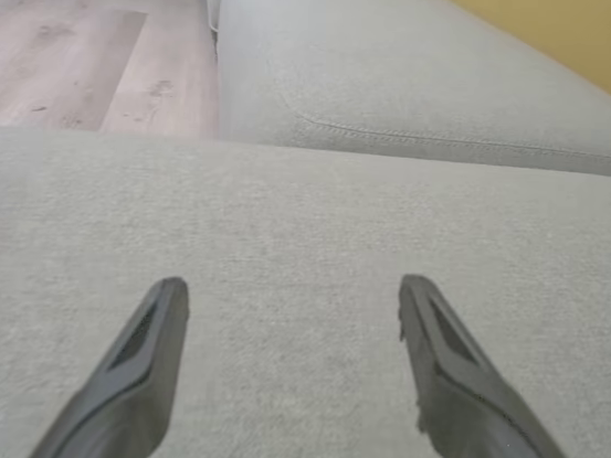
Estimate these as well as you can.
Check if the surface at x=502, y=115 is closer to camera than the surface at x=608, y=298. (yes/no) No.
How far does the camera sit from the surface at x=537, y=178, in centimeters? 42.6 centimetres.
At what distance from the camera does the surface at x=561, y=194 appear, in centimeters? 38.9 centimetres.
